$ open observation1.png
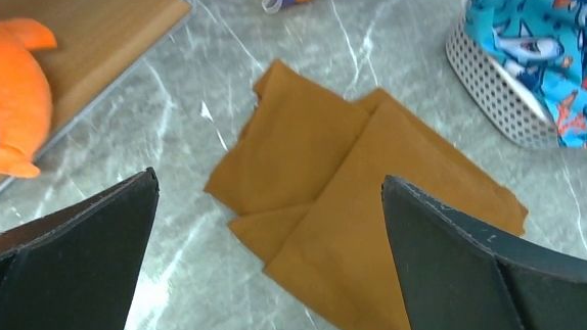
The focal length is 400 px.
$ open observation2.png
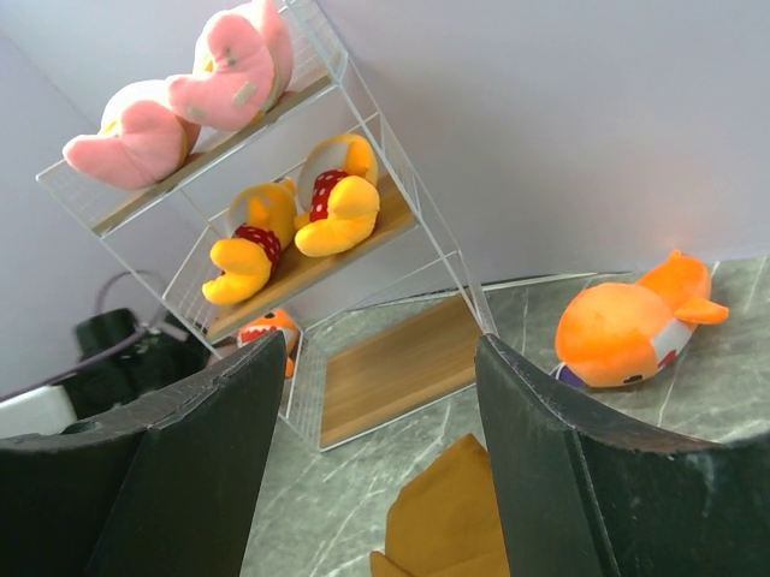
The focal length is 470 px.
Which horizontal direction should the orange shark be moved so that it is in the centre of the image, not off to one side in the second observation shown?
left
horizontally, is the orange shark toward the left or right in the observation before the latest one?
left
